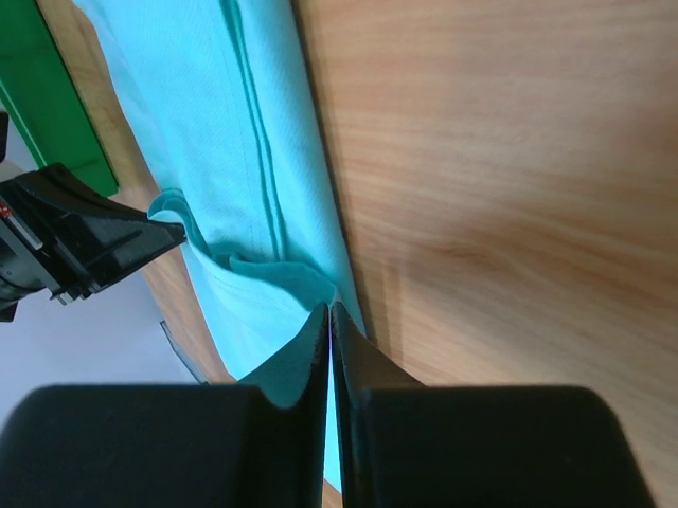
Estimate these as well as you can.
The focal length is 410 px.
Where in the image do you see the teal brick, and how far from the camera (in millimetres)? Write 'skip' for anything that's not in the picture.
skip

distance from the spot at (532, 304) to the spot at (572, 349) in millimetres?
Approximately 15 mm.

What's the straight distance from the spot at (84, 234) over to the spot at (460, 379) in millimetres?
Approximately 290 mm.

At which pixel can you see the shirt, and how far away, in millimetres? Write 'skip' for anything that's not in the picture.
(228, 137), 171 mm

